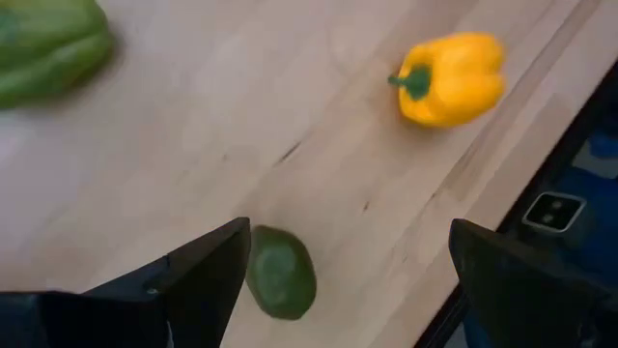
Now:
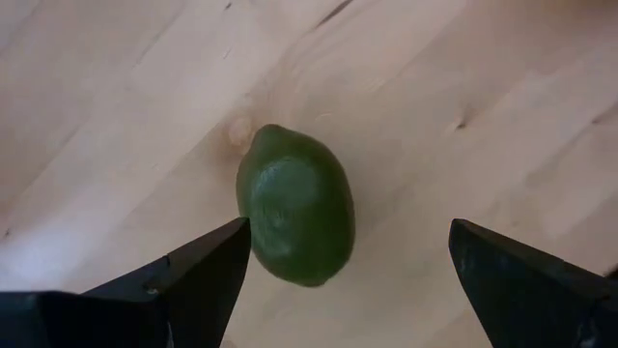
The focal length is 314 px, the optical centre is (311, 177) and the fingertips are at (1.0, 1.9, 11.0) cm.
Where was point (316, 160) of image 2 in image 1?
[291, 244]
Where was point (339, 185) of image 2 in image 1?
[305, 256]
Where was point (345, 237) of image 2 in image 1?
[311, 287]
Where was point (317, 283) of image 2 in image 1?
[297, 317]
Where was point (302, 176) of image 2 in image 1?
[285, 255]
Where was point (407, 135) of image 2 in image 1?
[336, 217]
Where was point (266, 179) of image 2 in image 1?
[265, 258]
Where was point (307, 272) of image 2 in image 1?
[292, 311]
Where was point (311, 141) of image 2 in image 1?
[286, 233]
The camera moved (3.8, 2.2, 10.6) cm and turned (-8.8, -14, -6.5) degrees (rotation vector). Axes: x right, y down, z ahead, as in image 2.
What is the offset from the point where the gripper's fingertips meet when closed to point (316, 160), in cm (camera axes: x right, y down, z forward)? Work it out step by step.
Same point in image 1: (291, 244)
Lens distortion: small
Corrected for the turn = (291, 244) rotated by (8.8, 14, 6.5) degrees = (363, 197)
Parallax in x = 363 − 316 = 47 px
Pixels from centre = 363 − 311 = 52 px
Depth = (focal length × move right − pixels from centre × move ahead) ÷ parallax = (314 × 3.8 − 52 × 10.6) ÷ 47 = (1193.2 − 551.2) ÷ 47 = 642 ÷ 47 = 13.7 cm
Right of the camera = (x − centre x) × depth ÷ focal length = (316 − 311) × 13.7 ÷ 314 = 0.2 cm
Down from the camera = (y − centre y) × depth ÷ focal length = (160 − 177) × 13.7 ÷ 314 = -0.7 cm
From the fingertips = (right, down, depth) − fingertips = (0.2, -0.7, 13.7) − (1.0, 1.9, 11.0) = (-0.8, -2.6, 2.7) cm
Between the fingers? no
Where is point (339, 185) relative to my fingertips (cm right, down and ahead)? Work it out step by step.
Same point in image 1: (305, 256)
Lens distortion: small
Corrected for the turn = (305, 256) rotated by (8.8, 14, 6.5) degrees = (376, 210)
Parallax in x = 376 − 339 = 37 px
Pixels from centre = 376 − 311 = 65 px
Depth = (focal length × move right − pixels from centre × move ahead) ÷ parallax = (314 × 3.8 − 65 × 10.6) ÷ 37 = (1193.2 − 689) ÷ 37 = 504.2 ÷ 37 = 13.6 cm
Right of the camera = (x − centre x) × depth ÷ focal length = (339 − 311) × 13.6 ÷ 314 = 1.2 cm
Down from the camera = (y − centre y) × depth ÷ focal length = (185 − 177) × 13.6 ÷ 314 = 0.3 cm
From the fingertips = (right, down, depth) − fingertips = (1.2, 0.3, 13.6) − (1.0, 1.9, 11.0) = (0.2, -1.6, 2.6) cm
Between the fingers? no
